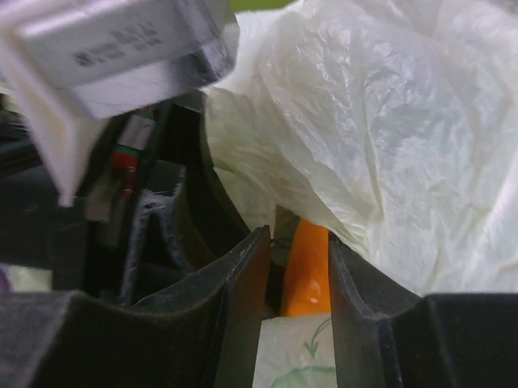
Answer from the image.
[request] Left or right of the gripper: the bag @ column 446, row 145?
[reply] Right
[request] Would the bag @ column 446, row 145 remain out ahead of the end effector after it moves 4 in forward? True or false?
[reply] False
